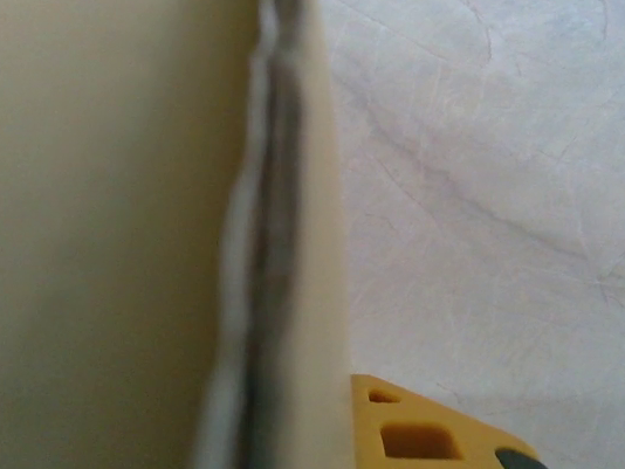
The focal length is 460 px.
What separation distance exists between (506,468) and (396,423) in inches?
0.69

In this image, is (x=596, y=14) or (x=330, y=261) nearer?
(x=330, y=261)

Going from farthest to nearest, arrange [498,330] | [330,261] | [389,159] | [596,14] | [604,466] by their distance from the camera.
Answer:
[596,14], [389,159], [330,261], [498,330], [604,466]

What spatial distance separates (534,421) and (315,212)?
107mm

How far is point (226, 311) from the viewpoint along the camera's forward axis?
0.169 m

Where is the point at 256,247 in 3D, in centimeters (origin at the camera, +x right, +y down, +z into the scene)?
(-2.2, 0.5, 18.2)

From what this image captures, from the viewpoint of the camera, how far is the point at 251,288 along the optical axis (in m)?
0.173

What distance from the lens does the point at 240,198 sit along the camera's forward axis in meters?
0.194

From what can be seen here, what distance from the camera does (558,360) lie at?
144mm

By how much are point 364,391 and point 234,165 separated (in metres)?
0.141

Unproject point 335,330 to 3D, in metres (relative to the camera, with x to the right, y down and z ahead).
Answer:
(0.008, 0.034, 0.163)

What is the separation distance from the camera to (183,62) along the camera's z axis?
0.231m

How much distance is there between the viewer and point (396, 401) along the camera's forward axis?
0.078m

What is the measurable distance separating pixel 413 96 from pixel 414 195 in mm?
58

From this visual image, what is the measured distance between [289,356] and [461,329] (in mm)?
59

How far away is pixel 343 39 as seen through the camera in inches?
9.70

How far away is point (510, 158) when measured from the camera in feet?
0.614

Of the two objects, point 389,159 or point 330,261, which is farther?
point 389,159

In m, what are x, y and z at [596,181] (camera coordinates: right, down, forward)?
(0.110, -0.020, 0.174)

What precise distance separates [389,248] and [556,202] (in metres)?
0.066

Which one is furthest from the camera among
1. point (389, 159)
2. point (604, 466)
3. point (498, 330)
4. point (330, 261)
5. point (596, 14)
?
point (596, 14)

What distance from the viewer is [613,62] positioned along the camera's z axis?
203 millimetres

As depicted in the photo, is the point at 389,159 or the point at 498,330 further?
the point at 389,159
